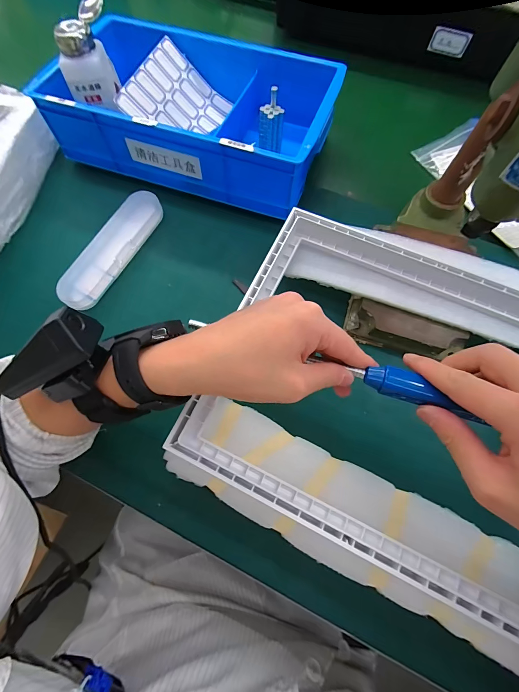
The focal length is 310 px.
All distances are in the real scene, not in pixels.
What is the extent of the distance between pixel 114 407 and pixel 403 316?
290 mm

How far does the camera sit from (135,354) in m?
0.198

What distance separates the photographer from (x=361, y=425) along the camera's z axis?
1.071 ft

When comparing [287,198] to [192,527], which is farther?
[287,198]

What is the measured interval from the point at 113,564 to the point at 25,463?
0.298 m

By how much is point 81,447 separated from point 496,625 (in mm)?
352

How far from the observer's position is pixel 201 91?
432 mm

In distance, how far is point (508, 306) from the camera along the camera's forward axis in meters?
0.307

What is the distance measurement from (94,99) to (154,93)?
7.5 cm

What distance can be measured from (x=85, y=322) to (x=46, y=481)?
0.194 m

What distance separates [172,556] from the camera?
1.410 feet

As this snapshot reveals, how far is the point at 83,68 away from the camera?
34.3 centimetres

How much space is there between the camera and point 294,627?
410mm

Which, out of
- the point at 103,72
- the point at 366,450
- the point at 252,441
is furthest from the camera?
the point at 103,72

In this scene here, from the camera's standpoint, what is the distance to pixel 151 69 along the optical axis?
1.261ft

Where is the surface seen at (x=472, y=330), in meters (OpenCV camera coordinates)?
(0.218, -0.017, 0.319)

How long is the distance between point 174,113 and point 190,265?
21.3 centimetres

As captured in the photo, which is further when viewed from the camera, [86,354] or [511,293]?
[511,293]

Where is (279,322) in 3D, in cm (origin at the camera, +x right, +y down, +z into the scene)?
(1.2, -1.5, 19.2)

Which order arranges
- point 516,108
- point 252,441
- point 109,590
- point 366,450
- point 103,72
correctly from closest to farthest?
point 516,108 → point 252,441 → point 366,450 → point 103,72 → point 109,590

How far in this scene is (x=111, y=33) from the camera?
414 millimetres

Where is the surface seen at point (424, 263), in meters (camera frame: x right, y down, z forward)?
(0.166, -0.084, 0.311)

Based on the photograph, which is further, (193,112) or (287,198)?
(193,112)
